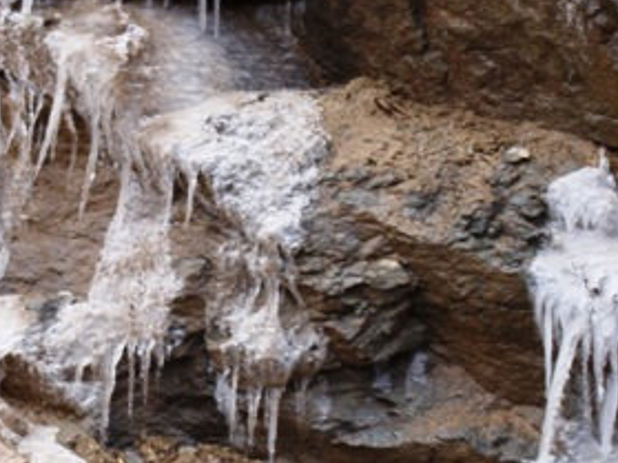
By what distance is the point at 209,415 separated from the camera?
6.69m

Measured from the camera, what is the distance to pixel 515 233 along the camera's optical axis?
252 inches

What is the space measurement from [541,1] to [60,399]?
2.82m

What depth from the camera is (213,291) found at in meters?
6.67

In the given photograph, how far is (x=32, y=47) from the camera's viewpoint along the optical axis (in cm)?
714

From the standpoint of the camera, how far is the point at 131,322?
6658 mm

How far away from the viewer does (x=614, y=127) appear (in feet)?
21.2

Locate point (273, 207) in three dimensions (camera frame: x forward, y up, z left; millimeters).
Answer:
(6604, 112, 164)

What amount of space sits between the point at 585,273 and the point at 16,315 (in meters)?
2.64

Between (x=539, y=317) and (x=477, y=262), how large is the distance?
36 centimetres

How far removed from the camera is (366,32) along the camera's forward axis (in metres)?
7.06

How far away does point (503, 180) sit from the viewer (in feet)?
21.3

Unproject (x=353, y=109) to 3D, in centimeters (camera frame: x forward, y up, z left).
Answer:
(693, 58, -21)

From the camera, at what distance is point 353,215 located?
651 cm

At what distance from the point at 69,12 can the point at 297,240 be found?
5.98 feet

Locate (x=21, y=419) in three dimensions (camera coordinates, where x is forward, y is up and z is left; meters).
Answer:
(6.52, -0.87, 1.32)

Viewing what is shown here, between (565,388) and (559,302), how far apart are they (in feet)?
1.28

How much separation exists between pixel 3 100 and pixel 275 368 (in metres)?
2.04
